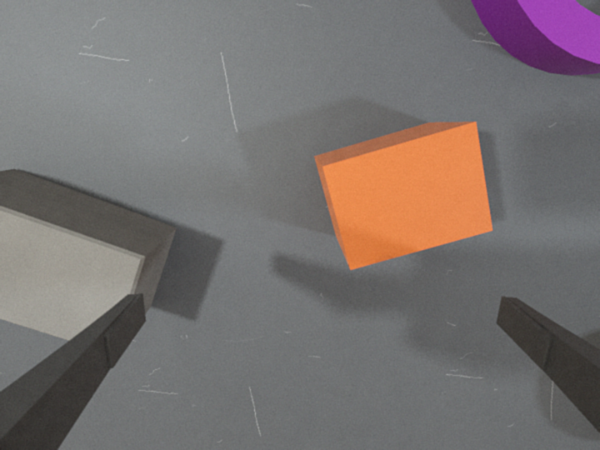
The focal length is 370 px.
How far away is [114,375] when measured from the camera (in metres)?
0.18

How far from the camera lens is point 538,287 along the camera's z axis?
0.17 m

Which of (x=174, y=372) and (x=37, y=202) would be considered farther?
(x=174, y=372)

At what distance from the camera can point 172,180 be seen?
0.512ft

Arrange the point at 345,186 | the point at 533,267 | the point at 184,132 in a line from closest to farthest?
the point at 345,186 < the point at 184,132 < the point at 533,267

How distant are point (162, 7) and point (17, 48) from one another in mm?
58

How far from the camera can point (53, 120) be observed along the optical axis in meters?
0.15

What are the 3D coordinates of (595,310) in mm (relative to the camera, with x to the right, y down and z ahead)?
(142, 41, 178)

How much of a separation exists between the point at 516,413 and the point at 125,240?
207mm

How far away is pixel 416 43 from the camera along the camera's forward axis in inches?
5.71

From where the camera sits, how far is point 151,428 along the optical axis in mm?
189

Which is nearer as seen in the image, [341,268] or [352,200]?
[352,200]

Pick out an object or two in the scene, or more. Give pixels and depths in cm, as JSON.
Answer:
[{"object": "block", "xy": [406, 192], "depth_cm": 12.0}]

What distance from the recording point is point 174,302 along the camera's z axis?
0.17 meters

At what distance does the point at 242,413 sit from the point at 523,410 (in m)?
0.15

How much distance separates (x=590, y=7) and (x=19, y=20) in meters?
0.22

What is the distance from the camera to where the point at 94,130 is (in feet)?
0.49

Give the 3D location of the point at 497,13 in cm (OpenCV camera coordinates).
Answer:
(7.1, -7.6, 13.2)
